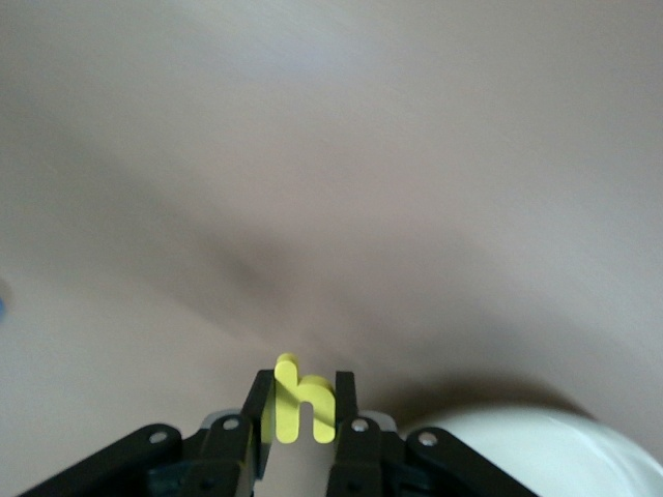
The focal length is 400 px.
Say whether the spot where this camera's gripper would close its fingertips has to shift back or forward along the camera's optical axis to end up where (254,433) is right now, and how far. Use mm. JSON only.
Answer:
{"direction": "back", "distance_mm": 41}

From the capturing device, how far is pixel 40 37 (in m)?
0.18

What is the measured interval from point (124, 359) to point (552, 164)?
244 mm

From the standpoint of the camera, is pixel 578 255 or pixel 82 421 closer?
pixel 578 255

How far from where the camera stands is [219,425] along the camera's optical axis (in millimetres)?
117

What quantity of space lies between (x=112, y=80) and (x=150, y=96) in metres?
0.02

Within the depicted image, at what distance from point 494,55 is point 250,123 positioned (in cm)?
11.4

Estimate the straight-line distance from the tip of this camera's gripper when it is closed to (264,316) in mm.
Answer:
60

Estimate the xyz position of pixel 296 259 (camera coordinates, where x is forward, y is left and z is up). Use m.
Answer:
(0.203, 0.019, -0.005)

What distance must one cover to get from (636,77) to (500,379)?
0.16 m

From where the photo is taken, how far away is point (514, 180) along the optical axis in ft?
0.62

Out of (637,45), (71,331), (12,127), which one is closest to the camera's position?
(637,45)

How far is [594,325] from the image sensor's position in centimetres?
20.5

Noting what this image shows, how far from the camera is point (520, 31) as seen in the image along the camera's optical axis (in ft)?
0.57

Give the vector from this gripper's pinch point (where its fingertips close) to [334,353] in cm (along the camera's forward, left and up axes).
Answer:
(5.1, -1.1, 0.4)

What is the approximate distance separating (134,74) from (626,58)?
22.1 centimetres

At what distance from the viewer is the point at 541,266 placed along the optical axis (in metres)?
0.20

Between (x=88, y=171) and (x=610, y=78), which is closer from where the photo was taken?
(x=610, y=78)

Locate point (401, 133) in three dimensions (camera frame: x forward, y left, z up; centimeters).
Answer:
(18.6, -3.1, 5.4)

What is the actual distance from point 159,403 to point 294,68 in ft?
0.64

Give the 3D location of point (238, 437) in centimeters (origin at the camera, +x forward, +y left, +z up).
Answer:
(11.2, 2.7, -5.3)

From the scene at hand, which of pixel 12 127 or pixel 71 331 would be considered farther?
pixel 71 331

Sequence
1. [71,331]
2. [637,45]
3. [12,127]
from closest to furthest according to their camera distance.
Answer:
[637,45] → [12,127] → [71,331]

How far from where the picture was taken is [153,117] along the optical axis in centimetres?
18.9

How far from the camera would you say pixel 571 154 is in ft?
0.61

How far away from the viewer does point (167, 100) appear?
7.36 inches

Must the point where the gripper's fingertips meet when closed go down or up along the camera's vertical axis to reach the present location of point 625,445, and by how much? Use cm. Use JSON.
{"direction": "down", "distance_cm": 4.0}
